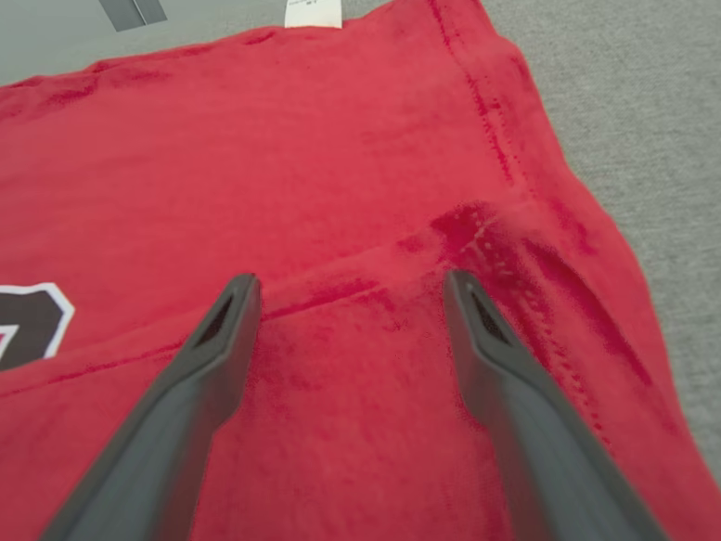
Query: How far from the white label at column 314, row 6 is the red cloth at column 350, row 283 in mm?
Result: 159 millimeters.
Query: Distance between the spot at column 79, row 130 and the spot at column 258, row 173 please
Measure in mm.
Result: 98 millimeters.
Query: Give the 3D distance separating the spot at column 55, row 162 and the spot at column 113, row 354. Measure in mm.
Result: 105 millimeters.
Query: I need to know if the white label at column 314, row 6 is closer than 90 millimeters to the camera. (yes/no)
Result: No.
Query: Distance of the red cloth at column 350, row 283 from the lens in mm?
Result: 118 millimeters.
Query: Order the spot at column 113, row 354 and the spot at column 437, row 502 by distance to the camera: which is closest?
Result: The spot at column 437, row 502.
